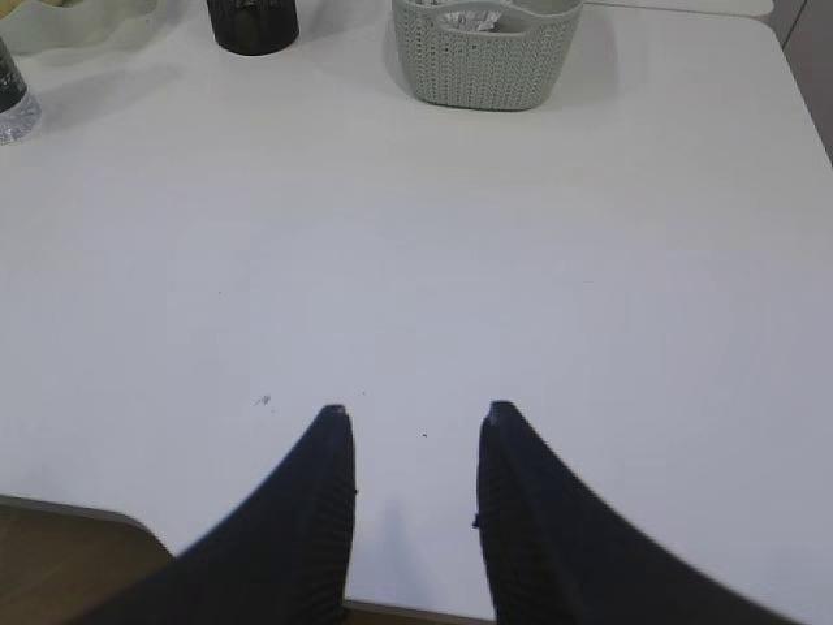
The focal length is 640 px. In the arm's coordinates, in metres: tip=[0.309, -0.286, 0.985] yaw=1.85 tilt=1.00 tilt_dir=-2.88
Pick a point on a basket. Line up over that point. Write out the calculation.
Basket: at (488, 59)
Where the gripper would land: (394, 589)
Gap right in the image: about 0.074 m
Gap up in the image: about 0.370 m
Image right, in the arm's axes = (cos(yaw), sin(yaw)) = (cos(1.85), sin(1.85)) = (-0.276, 0.961)
Image up, in the arm's axes = (-sin(yaw), cos(yaw)) = (-0.961, -0.276)
Move = gap right * image right + gap up * image up = 0.074 * (-0.276, 0.961) + 0.370 * (-0.961, -0.276) = (-0.376, -0.031) m
Target = tip + move = (0.309, -0.286) + (-0.376, -0.031) = (-0.067, -0.317) m
Length of the move = sqrt((-0.376)^2 + (-0.031)^2) = 0.377 m
Lined up before the move (within 0.02 m)? 0.377 >= 0.02, so no
